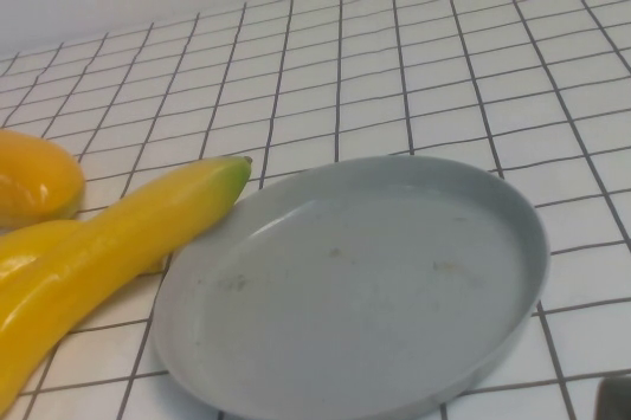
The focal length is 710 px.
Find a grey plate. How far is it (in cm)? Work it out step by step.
Location: (356, 297)
Endpoints: (152, 341), (549, 253)
Span in pixels = sqrt((549 - 152)**2 + (341 - 253)**2) = 407 px
True span ~ 17.9 cm
Depth = focal length * true span / span in pixels = 710 * 17.9 / 407 = 31.2 cm
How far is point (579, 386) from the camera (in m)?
0.277
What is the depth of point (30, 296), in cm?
32.8
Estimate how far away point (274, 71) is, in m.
0.563
